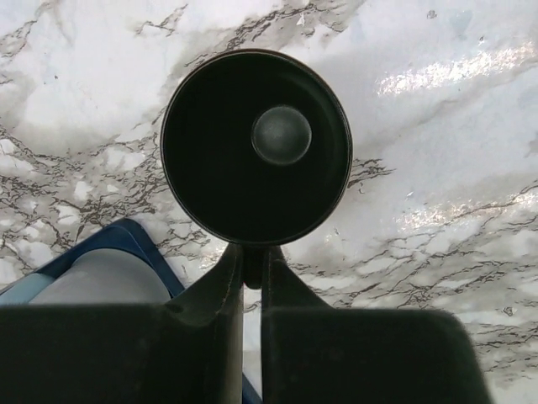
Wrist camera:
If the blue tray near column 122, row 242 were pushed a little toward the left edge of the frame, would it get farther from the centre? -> Yes
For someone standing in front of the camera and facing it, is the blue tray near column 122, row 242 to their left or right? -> Right
